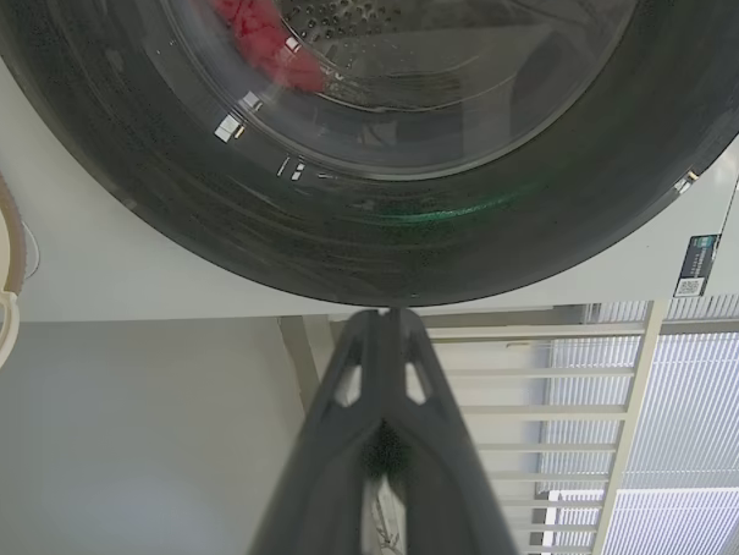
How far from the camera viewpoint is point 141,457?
0.922m

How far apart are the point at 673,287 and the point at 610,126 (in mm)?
191

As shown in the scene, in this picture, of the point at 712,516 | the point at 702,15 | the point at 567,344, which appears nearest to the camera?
the point at 702,15

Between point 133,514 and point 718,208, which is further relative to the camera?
point 133,514

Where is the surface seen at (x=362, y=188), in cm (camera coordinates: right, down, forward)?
(-0.5, -6.2, 41.6)

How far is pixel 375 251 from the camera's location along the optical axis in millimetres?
428

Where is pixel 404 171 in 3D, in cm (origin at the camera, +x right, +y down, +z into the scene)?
(2.5, -7.6, 42.2)

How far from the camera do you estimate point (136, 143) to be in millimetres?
379

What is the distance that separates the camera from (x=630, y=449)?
1.824 m

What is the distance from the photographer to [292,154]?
419mm

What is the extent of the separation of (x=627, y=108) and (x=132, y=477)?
32.75 inches

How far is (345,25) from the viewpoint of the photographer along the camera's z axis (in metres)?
0.426

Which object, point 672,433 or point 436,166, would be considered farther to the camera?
point 672,433

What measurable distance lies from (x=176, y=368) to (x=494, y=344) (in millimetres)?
874

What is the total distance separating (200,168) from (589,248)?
0.268 metres

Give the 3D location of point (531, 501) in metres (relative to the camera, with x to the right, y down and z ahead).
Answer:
(0.538, 0.740, 2.028)

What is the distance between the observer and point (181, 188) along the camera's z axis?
1.301ft

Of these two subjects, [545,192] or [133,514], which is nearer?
[545,192]

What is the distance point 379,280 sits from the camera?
1.429ft

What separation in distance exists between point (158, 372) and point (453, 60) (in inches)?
29.49

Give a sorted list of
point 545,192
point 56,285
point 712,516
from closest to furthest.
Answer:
1. point 545,192
2. point 56,285
3. point 712,516

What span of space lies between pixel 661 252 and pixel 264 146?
0.318m

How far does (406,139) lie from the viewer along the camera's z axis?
1.435 feet
